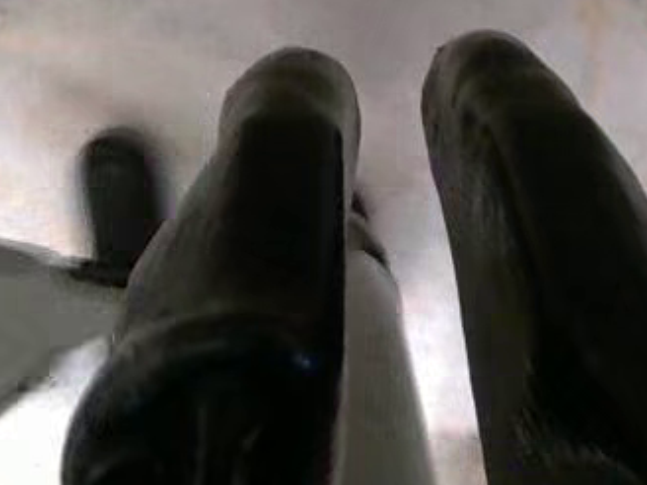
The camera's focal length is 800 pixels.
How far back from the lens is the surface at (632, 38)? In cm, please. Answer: 60.5 centimetres
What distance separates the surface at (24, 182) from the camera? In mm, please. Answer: 663 millimetres
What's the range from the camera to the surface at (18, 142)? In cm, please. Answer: 65.8 centimetres
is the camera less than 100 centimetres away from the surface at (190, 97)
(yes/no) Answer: yes
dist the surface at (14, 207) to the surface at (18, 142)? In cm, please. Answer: 5.4 centimetres
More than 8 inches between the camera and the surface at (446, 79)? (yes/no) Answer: no
